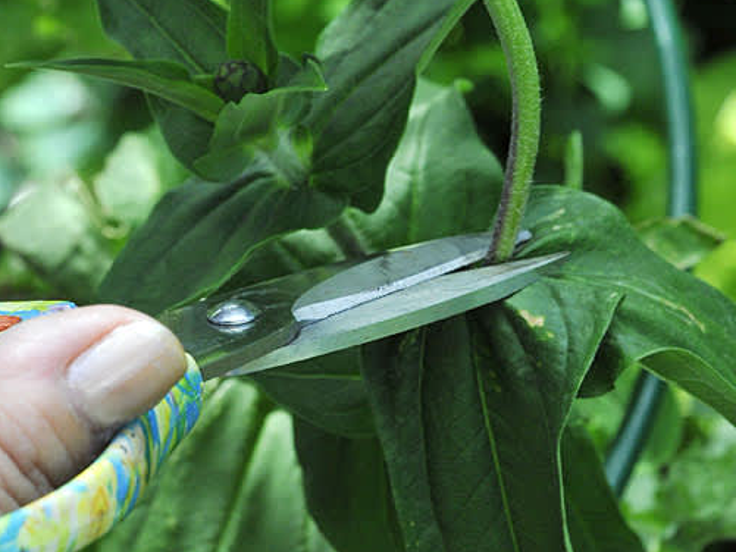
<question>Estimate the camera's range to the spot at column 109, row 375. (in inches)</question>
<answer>11.8 in or so.</answer>
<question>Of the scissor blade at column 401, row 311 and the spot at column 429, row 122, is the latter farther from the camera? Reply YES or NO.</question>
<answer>YES</answer>
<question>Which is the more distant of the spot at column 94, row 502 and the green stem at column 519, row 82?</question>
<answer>The green stem at column 519, row 82 sits farther back.</answer>
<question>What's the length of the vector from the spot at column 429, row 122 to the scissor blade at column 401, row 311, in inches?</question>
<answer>3.7 in or so.</answer>
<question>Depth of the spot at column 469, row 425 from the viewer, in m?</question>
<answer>Close to 0.356 m.</answer>
